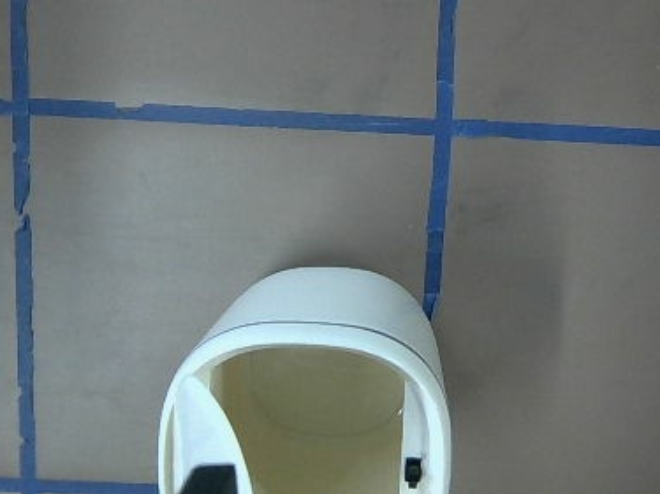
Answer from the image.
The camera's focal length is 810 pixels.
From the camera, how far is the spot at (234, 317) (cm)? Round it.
I'd say 40 cm.

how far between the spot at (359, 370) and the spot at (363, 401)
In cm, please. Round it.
Somewhere around 2 cm.

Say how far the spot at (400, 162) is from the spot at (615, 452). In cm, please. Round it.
Somewhere around 23 cm.

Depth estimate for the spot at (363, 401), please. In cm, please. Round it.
It's 50 cm away.

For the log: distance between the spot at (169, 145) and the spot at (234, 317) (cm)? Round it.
Close to 13 cm.

